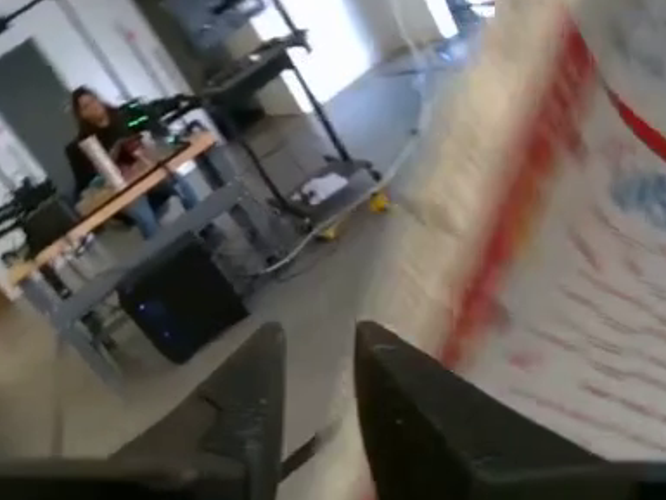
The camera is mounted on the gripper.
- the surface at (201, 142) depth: 9.3 ft
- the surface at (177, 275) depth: 9.0 ft
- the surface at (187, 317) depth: 9.2 ft
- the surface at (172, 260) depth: 8.9 ft
